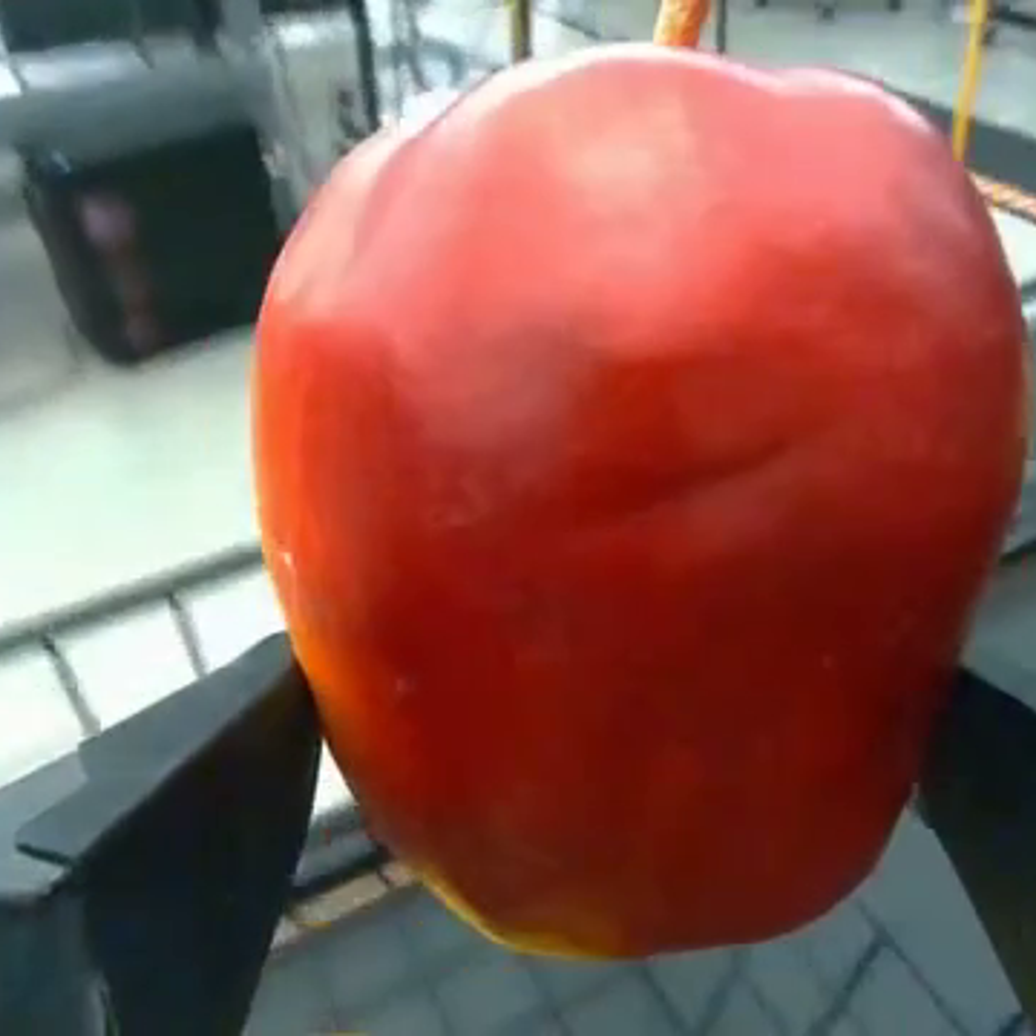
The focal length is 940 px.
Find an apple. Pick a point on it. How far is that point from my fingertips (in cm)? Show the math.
Where the fingertips would meet: at (609, 690), depth ≈ 11.0 cm
Apple: at (646, 490), depth ≈ 6.5 cm
Ahead = object depth - fingertip depth = 6.5 - 11.0 = -4.5 cm
Right of the fingertips ≈ -0.2 cm
Down from the fingertips ≈ -2.2 cm
Total distance = √(ahead² + right² + down²) = √((-4.5)² + (-0.2)² + (-2.2)²) = 5.0 cm
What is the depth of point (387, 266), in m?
0.068
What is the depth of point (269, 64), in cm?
220.3
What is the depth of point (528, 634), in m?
0.071
